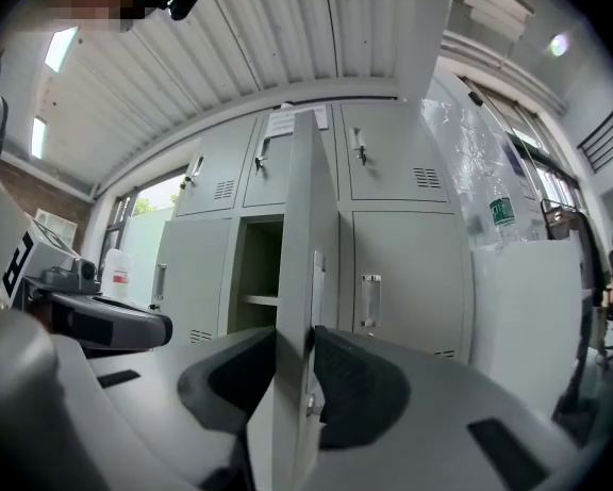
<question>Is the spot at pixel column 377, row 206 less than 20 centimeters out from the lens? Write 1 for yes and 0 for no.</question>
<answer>0</answer>
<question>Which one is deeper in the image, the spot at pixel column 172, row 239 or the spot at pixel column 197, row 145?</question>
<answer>spot at pixel column 197, row 145</answer>
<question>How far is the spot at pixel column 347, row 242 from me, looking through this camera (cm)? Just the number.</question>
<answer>34.3</answer>
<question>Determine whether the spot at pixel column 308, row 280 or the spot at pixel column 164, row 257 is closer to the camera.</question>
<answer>spot at pixel column 308, row 280</answer>
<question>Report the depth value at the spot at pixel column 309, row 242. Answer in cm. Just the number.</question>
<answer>11.0</answer>
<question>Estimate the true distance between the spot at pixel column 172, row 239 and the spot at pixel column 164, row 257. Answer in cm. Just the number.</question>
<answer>6.3</answer>
